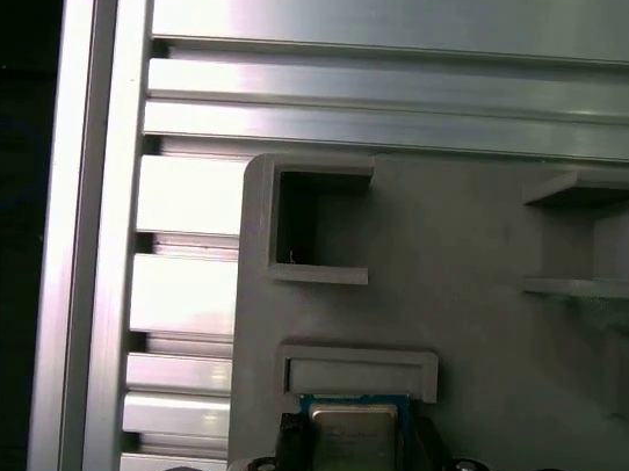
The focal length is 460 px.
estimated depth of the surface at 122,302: 7 inches
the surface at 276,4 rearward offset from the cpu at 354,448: 2 inches
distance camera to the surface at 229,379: 7 inches
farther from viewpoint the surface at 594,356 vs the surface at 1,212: the surface at 1,212
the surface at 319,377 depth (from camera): 6 inches
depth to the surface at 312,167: 6 inches
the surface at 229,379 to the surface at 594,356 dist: 6 inches
